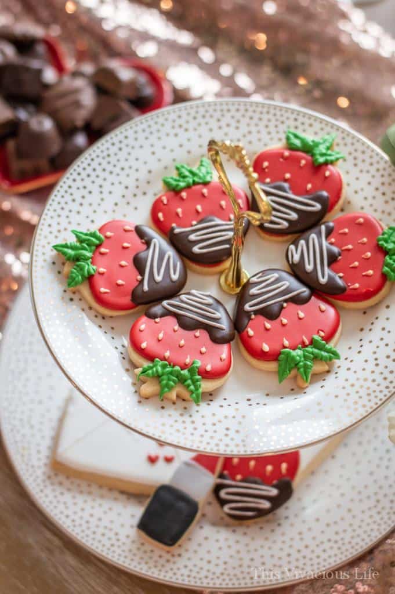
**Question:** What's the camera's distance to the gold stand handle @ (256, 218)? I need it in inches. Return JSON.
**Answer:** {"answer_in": 22.4}

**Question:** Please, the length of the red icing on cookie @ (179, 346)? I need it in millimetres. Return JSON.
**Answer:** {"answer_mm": 61}

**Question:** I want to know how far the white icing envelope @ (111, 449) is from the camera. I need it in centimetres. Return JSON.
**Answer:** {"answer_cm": 70.6}

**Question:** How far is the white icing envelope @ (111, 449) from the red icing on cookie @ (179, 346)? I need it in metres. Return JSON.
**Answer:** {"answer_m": 0.148}

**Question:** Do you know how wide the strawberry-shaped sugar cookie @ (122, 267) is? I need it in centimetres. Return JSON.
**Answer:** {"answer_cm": 5.6}

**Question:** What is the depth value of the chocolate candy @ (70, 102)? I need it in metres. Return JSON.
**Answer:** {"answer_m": 0.831}

